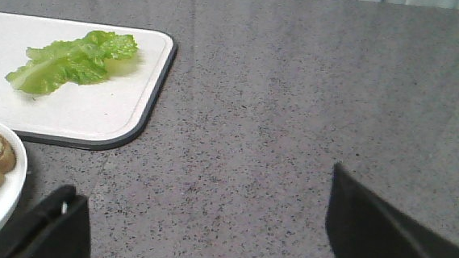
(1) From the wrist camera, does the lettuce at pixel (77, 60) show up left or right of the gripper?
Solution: left
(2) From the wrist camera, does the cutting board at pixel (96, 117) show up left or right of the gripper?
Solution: left
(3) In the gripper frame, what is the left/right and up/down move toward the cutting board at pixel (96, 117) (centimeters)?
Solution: left: 11.0 centimeters, down: 8.8 centimeters
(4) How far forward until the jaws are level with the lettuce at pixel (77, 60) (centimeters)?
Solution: about 35.4 centimeters
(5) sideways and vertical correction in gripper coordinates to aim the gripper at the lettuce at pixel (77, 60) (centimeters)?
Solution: left: 14.7 centimeters, down: 4.8 centimeters
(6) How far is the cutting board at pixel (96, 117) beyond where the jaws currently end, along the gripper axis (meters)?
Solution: about 0.279 meters
